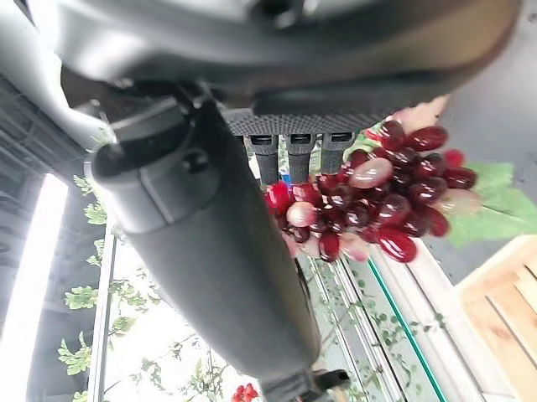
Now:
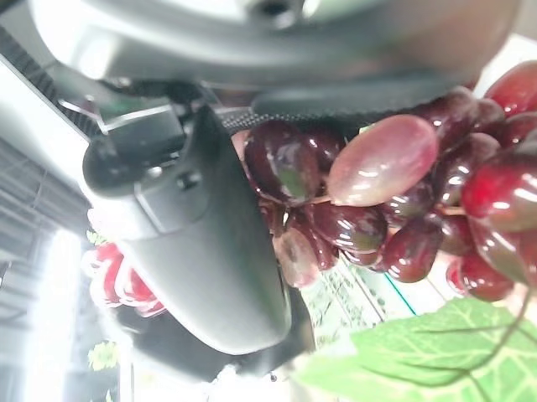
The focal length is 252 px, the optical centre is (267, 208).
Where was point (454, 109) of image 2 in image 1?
moved
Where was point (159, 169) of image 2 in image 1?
moved
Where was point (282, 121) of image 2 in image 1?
moved
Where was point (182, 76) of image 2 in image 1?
on the gripper
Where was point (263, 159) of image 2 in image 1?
moved
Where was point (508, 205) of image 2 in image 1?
out of view
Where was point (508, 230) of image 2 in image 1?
out of view
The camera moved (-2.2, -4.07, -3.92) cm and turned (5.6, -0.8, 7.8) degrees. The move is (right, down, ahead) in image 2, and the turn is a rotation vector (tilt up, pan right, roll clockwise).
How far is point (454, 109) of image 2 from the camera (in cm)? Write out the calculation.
In image 1: it moved, so can't triangulate
Estimated depth ≈ 7.0 cm
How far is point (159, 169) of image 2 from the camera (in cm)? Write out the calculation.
In image 1: it moved, so can't triangulate
Estimated depth ≈ 4.5 cm
